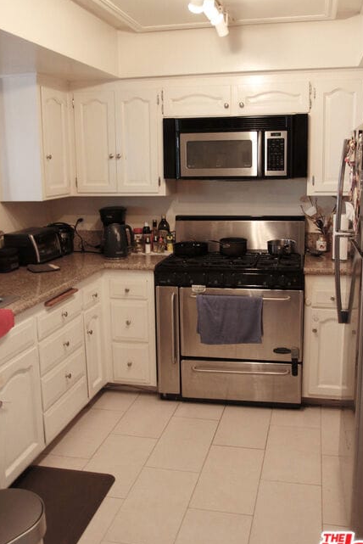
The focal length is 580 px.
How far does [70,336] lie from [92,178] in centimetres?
125

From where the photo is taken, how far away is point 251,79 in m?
3.70

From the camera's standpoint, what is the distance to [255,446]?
3.20 meters

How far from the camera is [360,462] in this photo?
89.3 inches

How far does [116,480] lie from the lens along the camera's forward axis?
2874mm

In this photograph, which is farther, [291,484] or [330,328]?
[330,328]

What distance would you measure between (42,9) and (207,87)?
49.2 inches

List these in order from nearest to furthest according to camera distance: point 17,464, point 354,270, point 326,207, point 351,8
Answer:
1. point 354,270
2. point 17,464
3. point 351,8
4. point 326,207

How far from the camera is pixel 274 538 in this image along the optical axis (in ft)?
7.95

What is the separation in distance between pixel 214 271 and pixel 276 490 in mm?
1346

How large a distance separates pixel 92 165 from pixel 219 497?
7.68 ft

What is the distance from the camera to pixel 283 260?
3689 mm

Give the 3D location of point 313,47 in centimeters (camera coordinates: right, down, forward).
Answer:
(81, -139, 361)

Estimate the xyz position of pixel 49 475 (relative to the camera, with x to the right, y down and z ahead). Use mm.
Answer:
(-664, 1025, 2935)

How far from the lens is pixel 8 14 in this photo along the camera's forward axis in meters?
2.54

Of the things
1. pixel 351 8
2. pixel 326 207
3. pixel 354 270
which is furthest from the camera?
pixel 326 207

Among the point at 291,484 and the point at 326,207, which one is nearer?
the point at 291,484

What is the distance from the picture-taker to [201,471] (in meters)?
2.96

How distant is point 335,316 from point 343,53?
1.61 m

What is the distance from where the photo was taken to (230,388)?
3683 mm

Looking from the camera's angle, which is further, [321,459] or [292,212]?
[292,212]

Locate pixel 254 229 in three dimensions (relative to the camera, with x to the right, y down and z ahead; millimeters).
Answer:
(503, -294, 4052)

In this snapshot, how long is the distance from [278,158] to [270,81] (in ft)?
1.60
